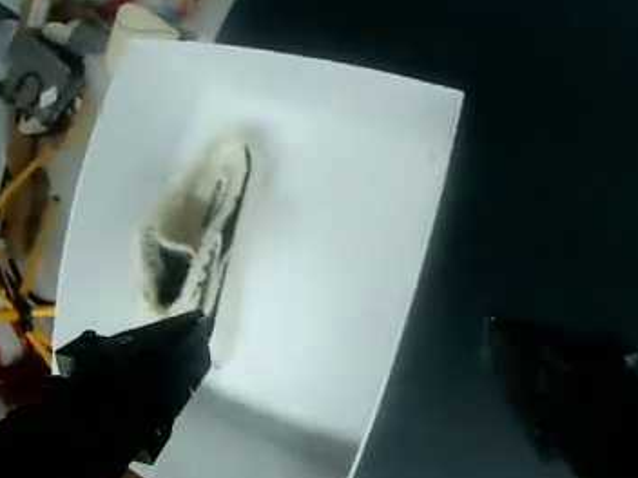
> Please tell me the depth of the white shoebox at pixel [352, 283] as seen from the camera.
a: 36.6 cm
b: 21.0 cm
a: 36.6 cm
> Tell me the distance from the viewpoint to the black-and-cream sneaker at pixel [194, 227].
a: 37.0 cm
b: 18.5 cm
a: 37.0 cm
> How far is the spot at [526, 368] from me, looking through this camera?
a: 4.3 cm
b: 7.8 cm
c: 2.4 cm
b: 7.8 cm
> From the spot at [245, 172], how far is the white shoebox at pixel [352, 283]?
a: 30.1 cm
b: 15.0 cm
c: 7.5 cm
b: 15.0 cm
